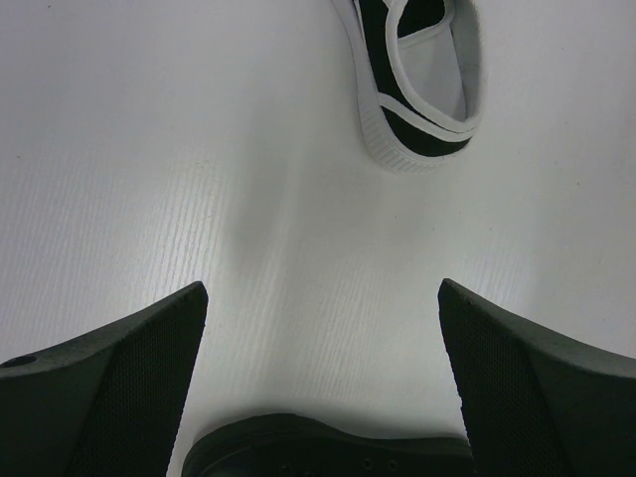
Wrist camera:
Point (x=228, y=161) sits 0.282 meters from the camera.
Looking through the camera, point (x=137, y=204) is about 0.274 meters away.
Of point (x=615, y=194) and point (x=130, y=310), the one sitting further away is point (x=615, y=194).
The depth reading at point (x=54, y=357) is 0.078 meters.
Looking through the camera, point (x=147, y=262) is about 0.279 meters away.
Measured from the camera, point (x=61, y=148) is 0.262 meters away.
